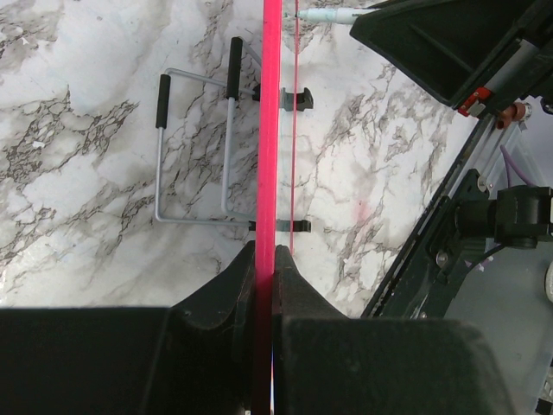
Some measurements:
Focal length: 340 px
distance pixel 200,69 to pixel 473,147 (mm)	518
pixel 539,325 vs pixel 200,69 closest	pixel 200,69
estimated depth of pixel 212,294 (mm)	90
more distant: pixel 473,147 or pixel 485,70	pixel 473,147
